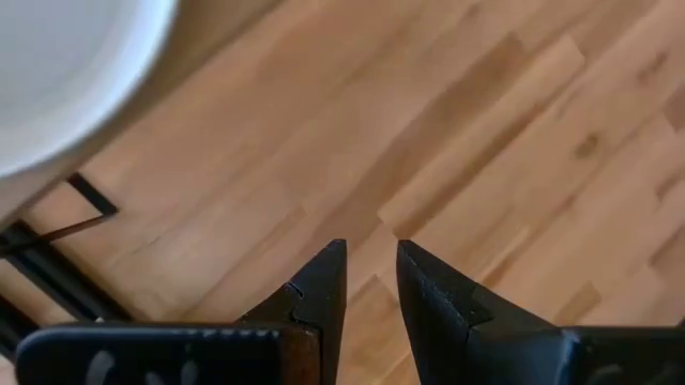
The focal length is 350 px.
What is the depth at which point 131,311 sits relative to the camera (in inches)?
11.80

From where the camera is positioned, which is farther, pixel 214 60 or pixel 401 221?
pixel 401 221

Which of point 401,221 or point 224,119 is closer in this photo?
point 224,119

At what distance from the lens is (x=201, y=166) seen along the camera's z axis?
302 millimetres

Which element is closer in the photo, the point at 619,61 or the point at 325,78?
the point at 325,78

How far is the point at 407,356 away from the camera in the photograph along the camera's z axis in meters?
0.352

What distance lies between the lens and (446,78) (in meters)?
0.338

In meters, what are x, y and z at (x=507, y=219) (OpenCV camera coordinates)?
(0.170, 0.025, 0.362)

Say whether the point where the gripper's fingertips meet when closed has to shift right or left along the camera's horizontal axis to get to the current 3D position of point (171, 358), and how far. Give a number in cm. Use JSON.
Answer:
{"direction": "left", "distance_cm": 2.8}

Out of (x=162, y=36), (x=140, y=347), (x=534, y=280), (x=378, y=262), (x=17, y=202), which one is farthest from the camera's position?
(x=534, y=280)

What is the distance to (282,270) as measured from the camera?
322mm

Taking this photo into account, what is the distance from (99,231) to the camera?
0.291m

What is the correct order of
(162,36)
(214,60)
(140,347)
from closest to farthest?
(140,347) → (162,36) → (214,60)

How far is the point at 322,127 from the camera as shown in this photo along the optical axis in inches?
12.56

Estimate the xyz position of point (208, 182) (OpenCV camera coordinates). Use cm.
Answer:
(-12.0, -1.2, 30.4)

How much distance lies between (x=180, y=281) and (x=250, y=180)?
0.109 metres

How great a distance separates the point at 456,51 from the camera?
0.338m

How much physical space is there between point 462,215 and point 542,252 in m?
0.104

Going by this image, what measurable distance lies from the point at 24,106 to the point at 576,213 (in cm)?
45.8

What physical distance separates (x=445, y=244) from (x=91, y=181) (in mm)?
326

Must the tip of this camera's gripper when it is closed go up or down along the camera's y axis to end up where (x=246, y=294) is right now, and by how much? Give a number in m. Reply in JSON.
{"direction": "down", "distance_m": 0.072}

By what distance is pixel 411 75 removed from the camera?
0.331 m

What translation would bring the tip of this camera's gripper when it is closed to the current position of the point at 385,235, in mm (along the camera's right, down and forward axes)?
(29, 20, 228)

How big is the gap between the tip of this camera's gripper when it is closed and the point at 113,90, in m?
0.123

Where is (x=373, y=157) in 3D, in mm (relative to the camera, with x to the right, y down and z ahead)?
(26, -36, 330)

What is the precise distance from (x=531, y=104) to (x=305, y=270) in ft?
1.180

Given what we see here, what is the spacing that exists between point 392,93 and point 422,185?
0.093m
